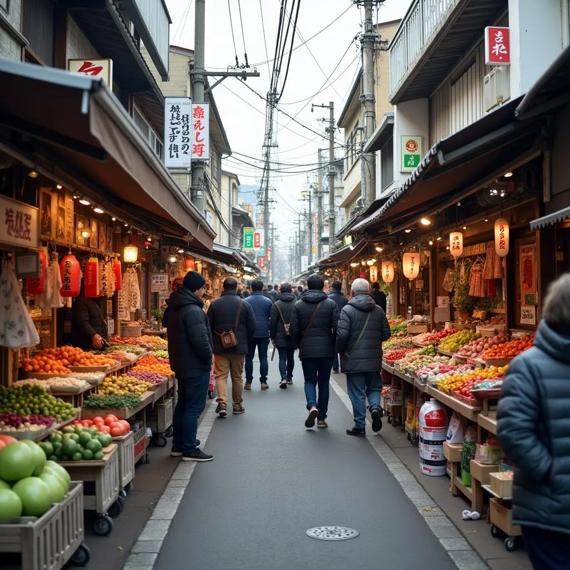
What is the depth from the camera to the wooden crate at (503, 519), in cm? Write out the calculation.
Opposite edges: (493, 497), (509, 536)
Physical size across the line of sight ≈ 35.8 cm
Size in the image = sqrt((509 - 493)^2 + (536 - 497)^2) = 42 px
Focal length ≈ 640 px
Distance from the camera = focal length * physical size / size in the image = 640 * 35.8 / 42 = 545.5 cm
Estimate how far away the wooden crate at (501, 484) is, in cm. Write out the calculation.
Opposite edges: (504, 471), (504, 499)
Physical size across the line of sight ≈ 24.1 cm
Size in the image = 499 - 471 = 28 px
Distance from the camera = focal length * physical size / size in the image = 640 * 24.1 / 28 = 550.9 cm
